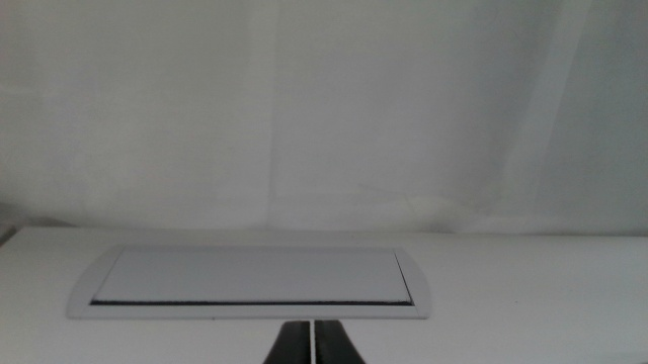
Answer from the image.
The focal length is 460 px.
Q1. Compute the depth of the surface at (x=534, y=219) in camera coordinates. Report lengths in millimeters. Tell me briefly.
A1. The distance from the camera to the surface at (x=534, y=219) is 584 millimeters.

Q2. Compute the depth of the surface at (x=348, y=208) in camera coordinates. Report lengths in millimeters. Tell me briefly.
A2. The distance from the camera to the surface at (x=348, y=208) is 555 millimeters.

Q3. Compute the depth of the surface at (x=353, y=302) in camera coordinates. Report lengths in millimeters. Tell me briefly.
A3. The distance from the camera to the surface at (x=353, y=302) is 443 millimeters.

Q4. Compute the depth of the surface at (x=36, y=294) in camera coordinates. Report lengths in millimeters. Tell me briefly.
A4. The distance from the camera to the surface at (x=36, y=294) is 432 millimeters.

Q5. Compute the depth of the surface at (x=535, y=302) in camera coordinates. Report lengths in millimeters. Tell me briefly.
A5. The distance from the camera to the surface at (x=535, y=302) is 462 millimeters.

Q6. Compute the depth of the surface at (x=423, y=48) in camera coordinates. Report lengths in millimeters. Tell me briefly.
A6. The distance from the camera to the surface at (x=423, y=48) is 465 millimeters.

